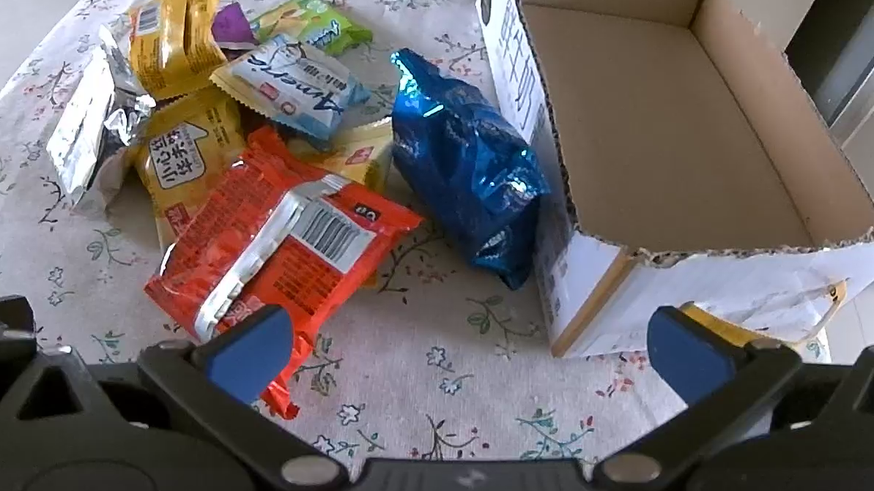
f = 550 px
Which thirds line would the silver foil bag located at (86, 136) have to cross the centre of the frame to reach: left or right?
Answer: Right.
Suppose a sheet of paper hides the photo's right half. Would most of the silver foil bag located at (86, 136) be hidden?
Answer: No.
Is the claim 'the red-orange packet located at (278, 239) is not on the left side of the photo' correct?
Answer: No.
